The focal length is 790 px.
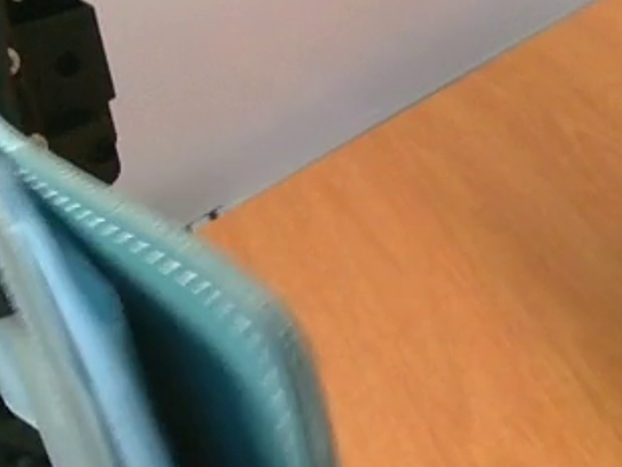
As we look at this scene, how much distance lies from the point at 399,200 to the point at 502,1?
25.9 cm

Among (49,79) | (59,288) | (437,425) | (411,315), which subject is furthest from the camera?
(411,315)

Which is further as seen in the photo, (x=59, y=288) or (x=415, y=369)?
(x=415, y=369)

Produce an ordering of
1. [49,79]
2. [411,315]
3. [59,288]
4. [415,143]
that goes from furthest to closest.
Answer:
[415,143] → [411,315] → [49,79] → [59,288]

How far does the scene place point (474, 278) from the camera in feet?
1.865

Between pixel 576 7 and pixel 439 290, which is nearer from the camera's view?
pixel 439 290

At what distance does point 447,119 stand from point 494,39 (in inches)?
5.84

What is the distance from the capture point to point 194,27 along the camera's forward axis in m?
0.698

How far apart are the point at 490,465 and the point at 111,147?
0.339m

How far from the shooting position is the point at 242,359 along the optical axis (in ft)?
0.254

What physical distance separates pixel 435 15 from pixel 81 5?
0.596m

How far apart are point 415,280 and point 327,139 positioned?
0.830 feet

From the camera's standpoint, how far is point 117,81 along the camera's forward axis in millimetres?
707

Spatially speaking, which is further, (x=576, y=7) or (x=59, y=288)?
(x=576, y=7)

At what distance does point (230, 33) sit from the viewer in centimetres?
70.9

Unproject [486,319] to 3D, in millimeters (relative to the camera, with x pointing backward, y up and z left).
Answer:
(-541, -59, -122)

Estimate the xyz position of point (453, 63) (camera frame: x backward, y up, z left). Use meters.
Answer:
(-0.792, 0.171, -0.144)

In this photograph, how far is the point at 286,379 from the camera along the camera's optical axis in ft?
0.249

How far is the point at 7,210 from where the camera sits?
0.096 meters

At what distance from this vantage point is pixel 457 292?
22.28 inches

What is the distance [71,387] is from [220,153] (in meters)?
0.685

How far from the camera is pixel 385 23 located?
0.747 m

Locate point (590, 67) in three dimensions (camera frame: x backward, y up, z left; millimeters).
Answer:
(-668, 143, -241)
